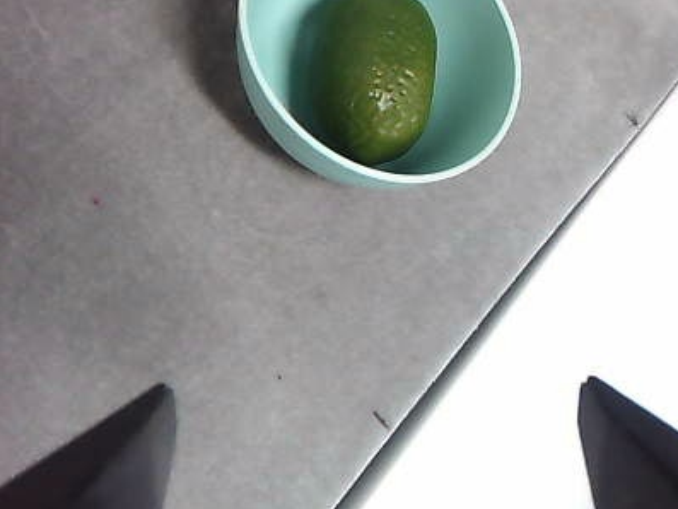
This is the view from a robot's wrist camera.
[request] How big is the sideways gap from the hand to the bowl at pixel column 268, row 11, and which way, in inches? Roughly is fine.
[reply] Probably 2 in to the left.
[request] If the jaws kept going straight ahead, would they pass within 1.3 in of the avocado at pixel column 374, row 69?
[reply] yes
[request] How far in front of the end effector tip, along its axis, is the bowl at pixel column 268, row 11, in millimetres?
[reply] Around 231 mm forward.
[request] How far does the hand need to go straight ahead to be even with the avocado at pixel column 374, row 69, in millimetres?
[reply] Looks like 200 mm.
